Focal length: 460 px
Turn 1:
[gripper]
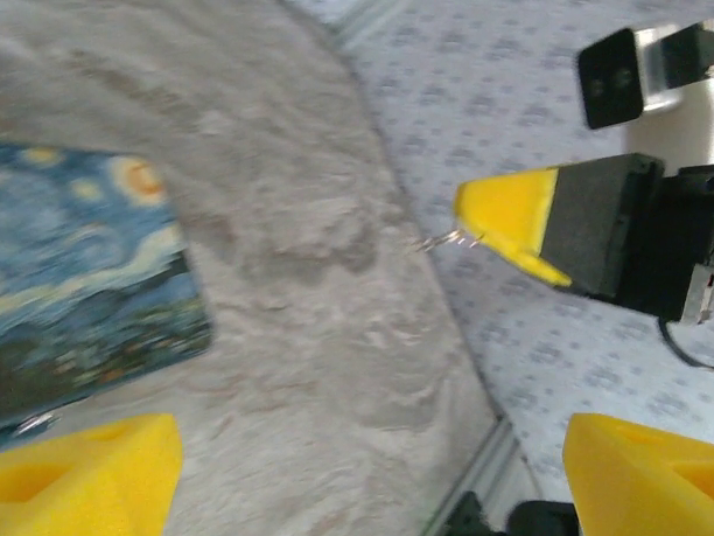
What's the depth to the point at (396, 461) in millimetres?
roughly 492mm
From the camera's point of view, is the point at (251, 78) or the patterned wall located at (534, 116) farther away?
the patterned wall located at (534, 116)
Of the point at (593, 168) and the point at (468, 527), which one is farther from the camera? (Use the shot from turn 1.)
the point at (468, 527)
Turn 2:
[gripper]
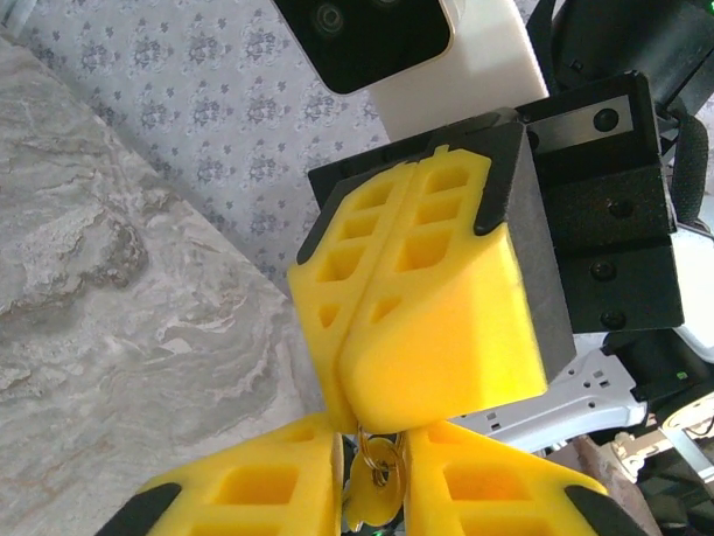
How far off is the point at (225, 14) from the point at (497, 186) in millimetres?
roughly 646mm
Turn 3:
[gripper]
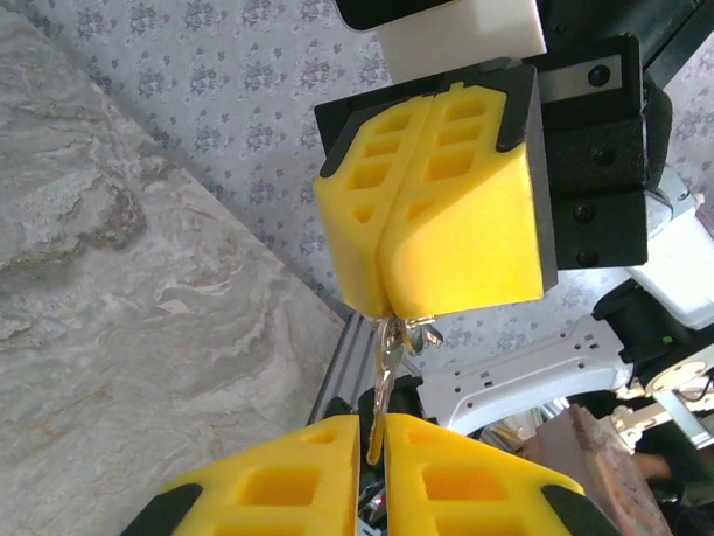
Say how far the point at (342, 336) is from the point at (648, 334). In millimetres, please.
roughly 434mm
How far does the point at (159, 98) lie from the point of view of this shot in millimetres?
roughly 678mm
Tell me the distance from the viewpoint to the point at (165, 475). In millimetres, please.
roughly 380mm
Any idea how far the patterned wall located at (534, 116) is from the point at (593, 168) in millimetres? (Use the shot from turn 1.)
roughly 553mm
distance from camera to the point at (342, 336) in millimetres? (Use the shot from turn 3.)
roughly 720mm
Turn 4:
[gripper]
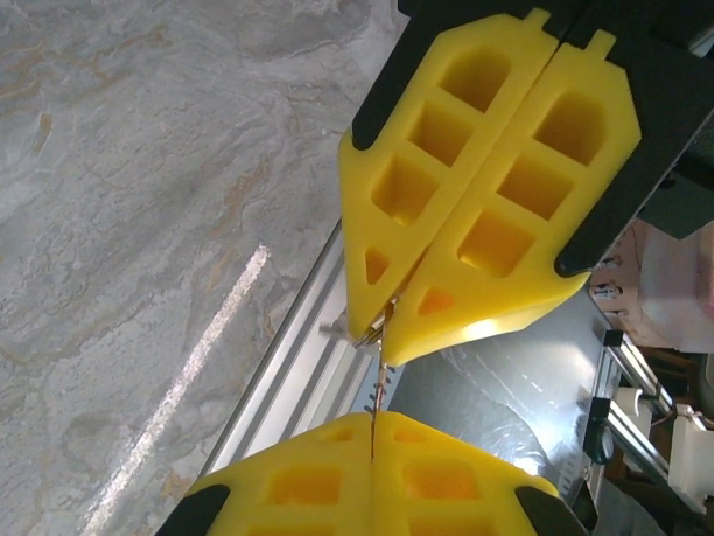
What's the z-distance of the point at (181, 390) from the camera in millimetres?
roughly 299mm
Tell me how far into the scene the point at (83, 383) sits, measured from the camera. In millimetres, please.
roughly 264mm
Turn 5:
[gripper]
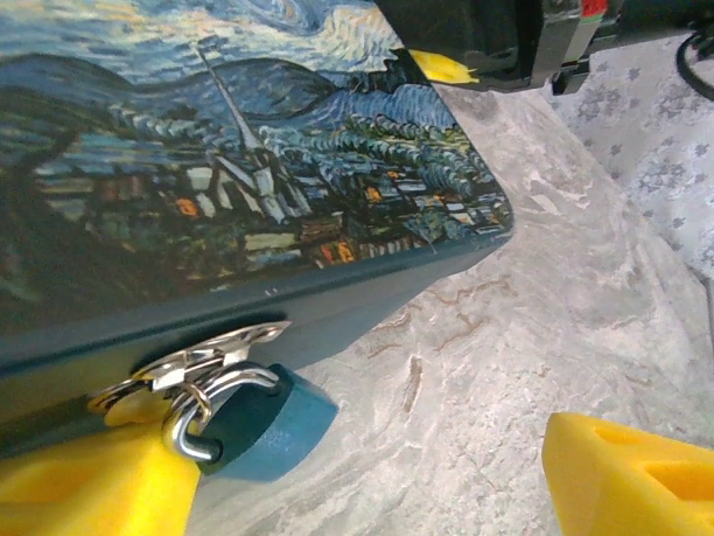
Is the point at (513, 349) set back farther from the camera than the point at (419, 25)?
yes
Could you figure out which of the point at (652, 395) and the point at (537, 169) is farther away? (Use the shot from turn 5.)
the point at (537, 169)
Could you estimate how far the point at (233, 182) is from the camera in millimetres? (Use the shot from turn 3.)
roughly 706mm
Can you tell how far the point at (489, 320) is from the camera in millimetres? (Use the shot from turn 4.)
roughly 92mm
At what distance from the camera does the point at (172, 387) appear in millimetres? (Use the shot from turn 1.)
roughly 324mm
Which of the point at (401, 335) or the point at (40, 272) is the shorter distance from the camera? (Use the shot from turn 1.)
the point at (40, 272)
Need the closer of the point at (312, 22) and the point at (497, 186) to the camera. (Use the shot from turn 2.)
the point at (497, 186)
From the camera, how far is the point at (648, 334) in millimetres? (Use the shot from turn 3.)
roughly 382mm
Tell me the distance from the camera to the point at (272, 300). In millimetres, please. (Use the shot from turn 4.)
roughly 347mm
